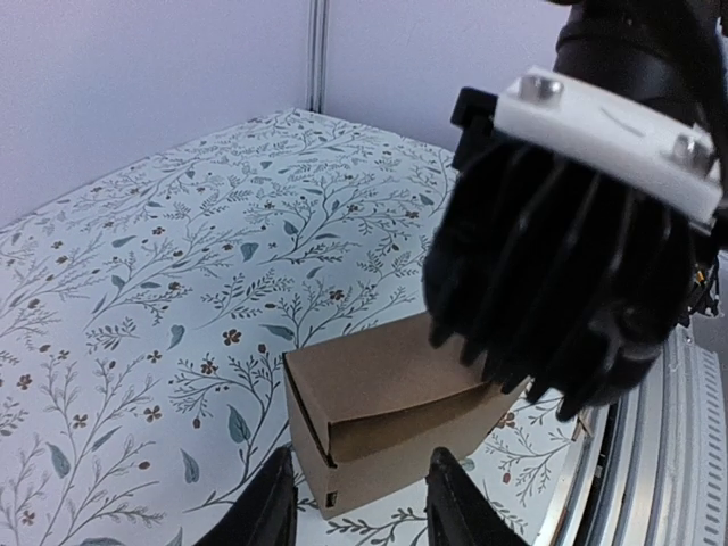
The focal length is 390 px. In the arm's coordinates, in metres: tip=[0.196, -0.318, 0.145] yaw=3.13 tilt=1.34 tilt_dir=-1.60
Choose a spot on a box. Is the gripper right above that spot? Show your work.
Box: pixel (378, 398)
Where the gripper would land: (362, 467)
Gap right in the picture ≈ 0.009 m
Gap up in the picture ≈ 0.040 m
Picture right, in the arm's axes = (cos(yaw), sin(yaw)) = (cos(3.13), sin(3.13)) = (-1.000, 0.012)
Picture up, in the arm's axes = (-sin(yaw), cos(yaw)) = (-0.012, -1.000)
Move = gap right × picture right + gap up × picture up = 0.009 × (-1.000, 0.012) + 0.040 × (-0.012, -1.000) = (-0.009, -0.040) m
New position = tip + move = (0.196, -0.318) + (-0.009, -0.040) = (0.187, -0.358) m
Distance to move = √((-0.009)² + (-0.040)²) = 0.041 m
Lined up (within 0.02 m)? 0.041 ≥ 0.02, so no
